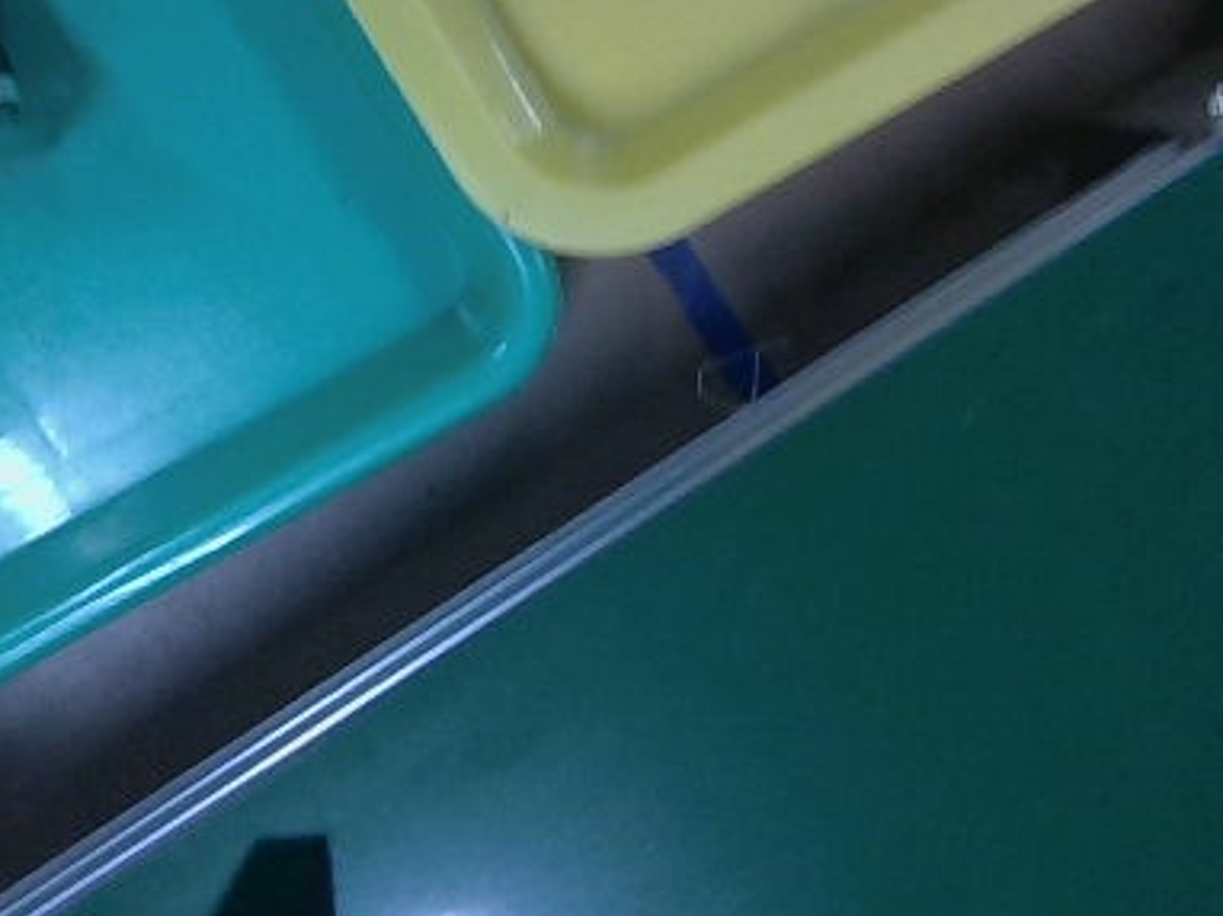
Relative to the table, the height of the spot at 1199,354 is 2.7 in.
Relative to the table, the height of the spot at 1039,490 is 2.7 in.
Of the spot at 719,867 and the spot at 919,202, the spot at 919,202 is lower.
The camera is 13.8 in above the table.
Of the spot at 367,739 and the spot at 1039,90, the spot at 367,739 is higher.
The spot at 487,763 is 2.6 in above the table.
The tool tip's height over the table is 8.0 in.
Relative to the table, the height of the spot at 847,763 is 2.6 in.
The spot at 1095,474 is 2.7 in above the table.
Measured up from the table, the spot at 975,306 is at 2.7 in.
